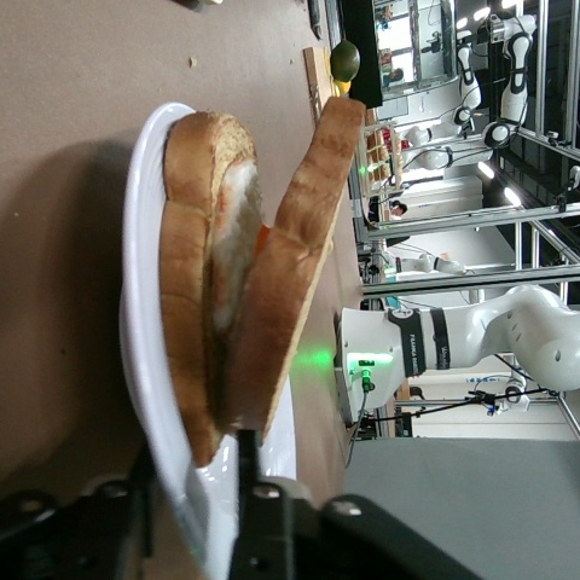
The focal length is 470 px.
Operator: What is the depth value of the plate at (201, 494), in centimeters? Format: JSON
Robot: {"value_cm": 13.3}
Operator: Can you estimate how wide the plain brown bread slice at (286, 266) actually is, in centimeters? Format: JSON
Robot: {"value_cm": 1.9}
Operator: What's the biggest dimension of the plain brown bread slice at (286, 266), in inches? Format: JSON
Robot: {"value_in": 5.1}
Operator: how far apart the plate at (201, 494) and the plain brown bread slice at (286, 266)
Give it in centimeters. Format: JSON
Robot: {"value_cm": 7.0}
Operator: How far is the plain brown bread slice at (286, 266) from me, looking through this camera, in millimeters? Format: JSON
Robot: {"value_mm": 137}
